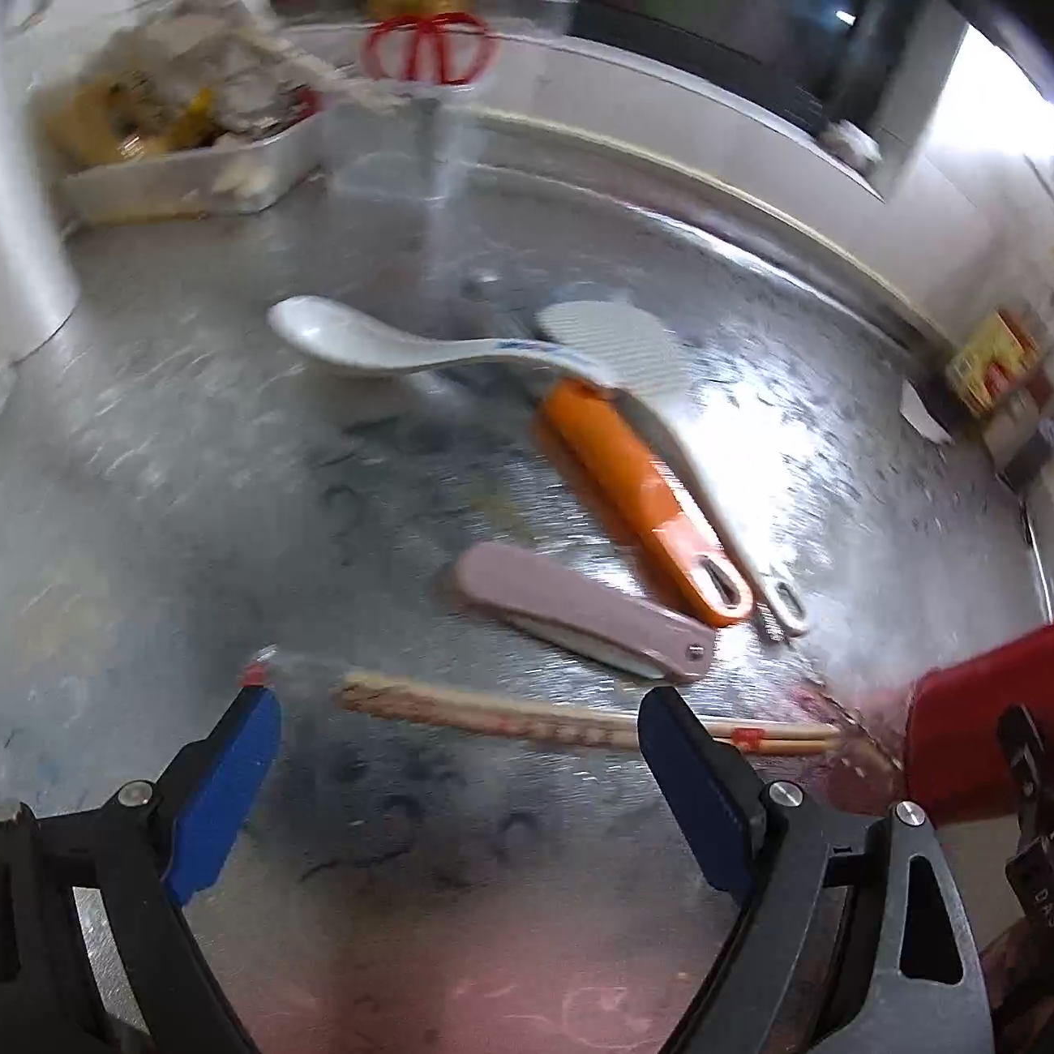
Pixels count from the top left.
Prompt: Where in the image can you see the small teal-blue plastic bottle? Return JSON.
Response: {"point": null}

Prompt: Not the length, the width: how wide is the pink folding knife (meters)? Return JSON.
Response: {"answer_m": 0.025}

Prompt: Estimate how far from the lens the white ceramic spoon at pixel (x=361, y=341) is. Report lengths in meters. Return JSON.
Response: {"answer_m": 0.184}

